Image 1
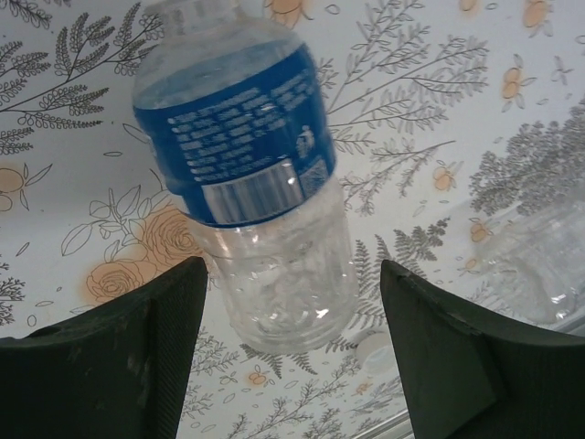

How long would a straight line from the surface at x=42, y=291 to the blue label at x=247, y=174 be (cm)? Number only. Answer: 13.4
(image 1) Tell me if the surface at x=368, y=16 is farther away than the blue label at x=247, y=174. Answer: yes
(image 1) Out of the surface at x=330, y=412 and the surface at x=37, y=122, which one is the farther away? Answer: surface at x=330, y=412
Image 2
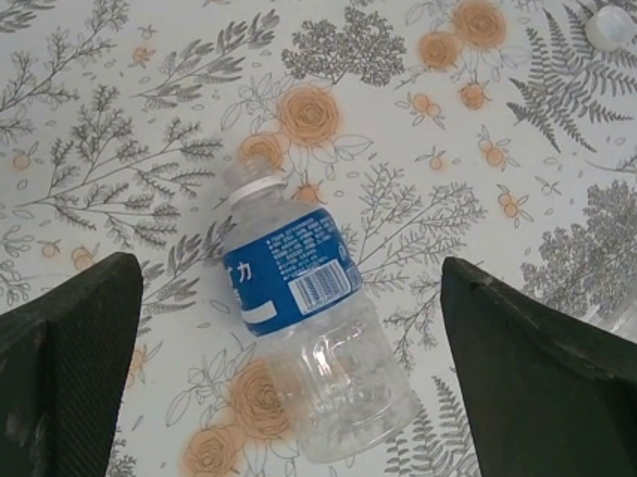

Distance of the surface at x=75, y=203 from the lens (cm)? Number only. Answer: 32.8
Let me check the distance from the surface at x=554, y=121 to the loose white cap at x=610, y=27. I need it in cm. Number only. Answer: 8.5
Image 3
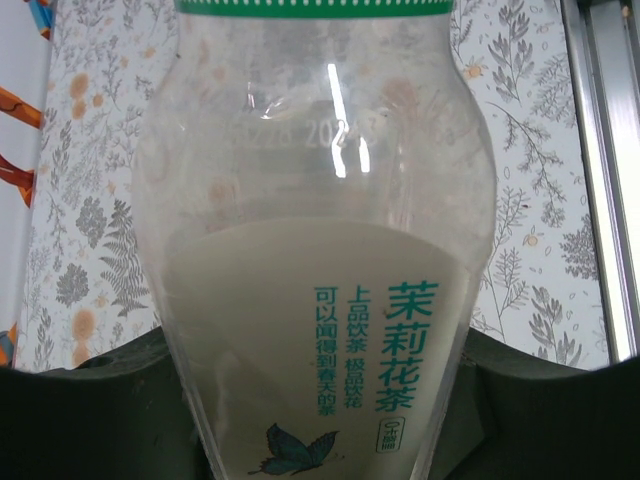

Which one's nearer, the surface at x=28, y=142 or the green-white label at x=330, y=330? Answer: green-white label at x=330, y=330
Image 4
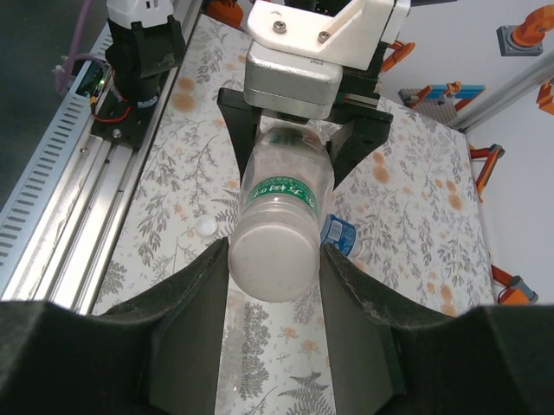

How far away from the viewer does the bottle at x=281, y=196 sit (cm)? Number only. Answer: 16.0
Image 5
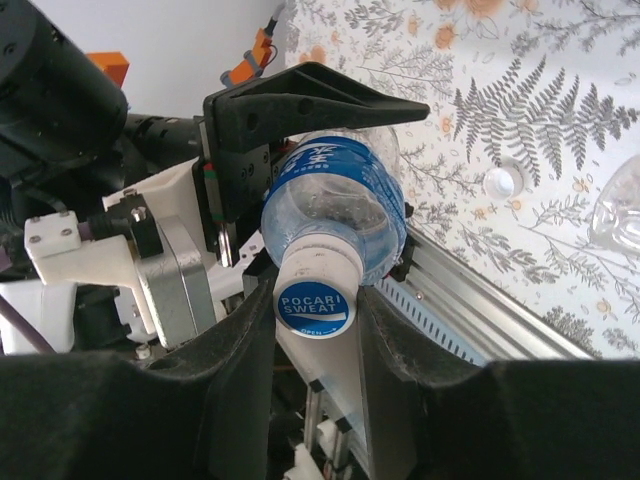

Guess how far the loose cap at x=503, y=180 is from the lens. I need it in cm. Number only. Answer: 35.9
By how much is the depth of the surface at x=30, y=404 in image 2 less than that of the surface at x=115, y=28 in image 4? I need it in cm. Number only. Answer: 32.0
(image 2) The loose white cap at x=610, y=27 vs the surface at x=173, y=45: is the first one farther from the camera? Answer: yes
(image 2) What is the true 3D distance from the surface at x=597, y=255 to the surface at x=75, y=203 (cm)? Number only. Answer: 33.4
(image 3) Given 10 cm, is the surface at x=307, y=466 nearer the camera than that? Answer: yes
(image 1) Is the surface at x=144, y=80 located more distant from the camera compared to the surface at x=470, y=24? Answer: no
